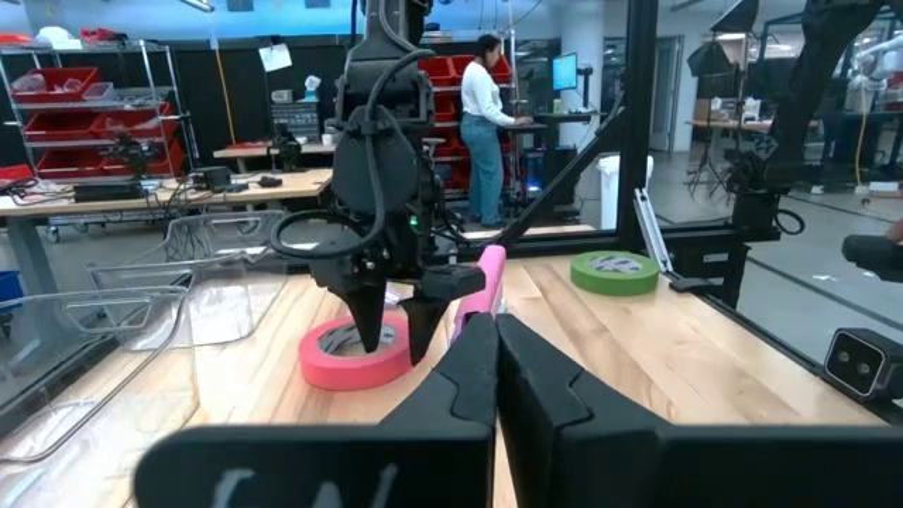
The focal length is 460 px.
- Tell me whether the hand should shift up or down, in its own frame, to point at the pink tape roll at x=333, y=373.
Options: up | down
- down
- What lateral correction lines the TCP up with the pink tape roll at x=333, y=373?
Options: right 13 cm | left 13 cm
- left 13 cm
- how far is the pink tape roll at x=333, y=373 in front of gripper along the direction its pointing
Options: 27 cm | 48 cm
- 27 cm
